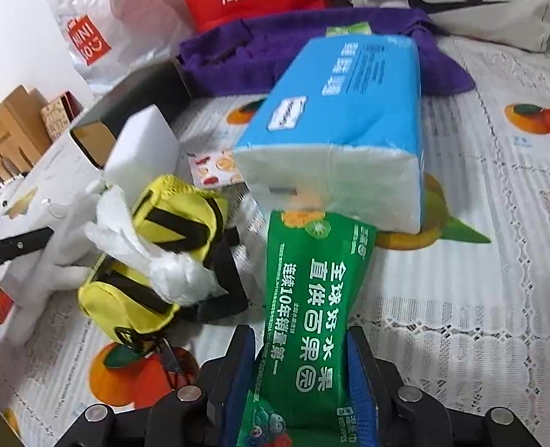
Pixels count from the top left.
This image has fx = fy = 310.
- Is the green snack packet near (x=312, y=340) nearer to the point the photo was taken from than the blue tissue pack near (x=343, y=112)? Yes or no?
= yes
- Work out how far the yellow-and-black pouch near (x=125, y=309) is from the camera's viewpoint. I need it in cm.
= 14
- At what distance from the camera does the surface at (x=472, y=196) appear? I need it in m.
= 0.16
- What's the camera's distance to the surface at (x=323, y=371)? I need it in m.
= 0.11
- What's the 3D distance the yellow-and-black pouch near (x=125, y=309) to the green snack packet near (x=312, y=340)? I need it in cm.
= 9
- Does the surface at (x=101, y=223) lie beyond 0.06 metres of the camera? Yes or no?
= yes
